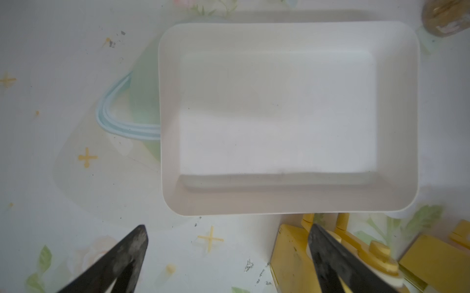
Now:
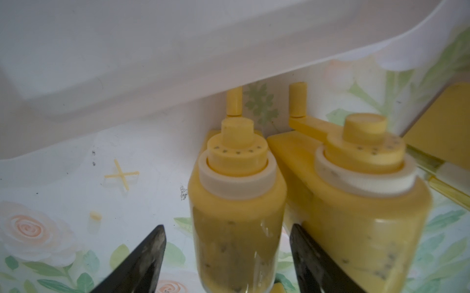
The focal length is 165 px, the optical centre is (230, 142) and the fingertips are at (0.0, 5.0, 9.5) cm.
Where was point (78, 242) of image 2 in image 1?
[138, 292]
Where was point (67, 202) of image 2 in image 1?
[155, 250]
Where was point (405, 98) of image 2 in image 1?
[398, 234]
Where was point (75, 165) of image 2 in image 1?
[182, 222]
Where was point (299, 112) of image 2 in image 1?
[343, 227]
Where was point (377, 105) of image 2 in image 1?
[382, 234]
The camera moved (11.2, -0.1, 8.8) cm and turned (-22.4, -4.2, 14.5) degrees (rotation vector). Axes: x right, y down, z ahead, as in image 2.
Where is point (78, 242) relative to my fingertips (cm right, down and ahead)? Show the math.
In image 1: (138, 292)
Lens distortion: small
Corrected for the turn = (138, 292) rotated by (22.4, 4.2, -14.5) degrees = (195, 211)
Parallax in x = 195 - 78 = 117 px
Pixels from centre = 195 - 230 = -35 px
Depth = (focal length * move right - pixels from centre * move ahead) / parallax = (165 * 11.2 - (-35) * 8.8) / 117 = (1848 - (-308)) / 117 = 2156 / 117 = 18.4 cm
Right of the camera ≈ -16.9 cm
Down from the camera ≈ 10.6 cm
From the fingertips = (right, down, depth) - fingertips = (-16.9, 10.6, 18.4) - (0.0, 5.0, 9.5) = (-16.9, 5.6, 8.9) cm
If I closed now, would that point be between the fingertips? no
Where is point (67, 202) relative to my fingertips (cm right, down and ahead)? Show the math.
In image 1: (155, 250)
Lens distortion: small
Corrected for the turn = (155, 250) rotated by (22.4, 4.2, -14.5) degrees = (196, 183)
Parallax in x = 196 - 67 = 129 px
Pixels from centre = 196 - 230 = -34 px
Depth = (focal length * move right - pixels from centre * move ahead) / parallax = (165 * 11.2 - (-34) * 8.8) / 129 = (1848 - (-299.2)) / 129 = 2147.2 / 129 = 16.6 cm
Right of the camera ≈ -16.4 cm
Down from the camera ≈ 5.8 cm
From the fingertips = (right, down, depth) - fingertips = (-16.4, 5.8, 16.6) - (0.0, 5.0, 9.5) = (-16.4, 0.8, 7.1) cm
If I closed now, would that point be between the fingertips? no
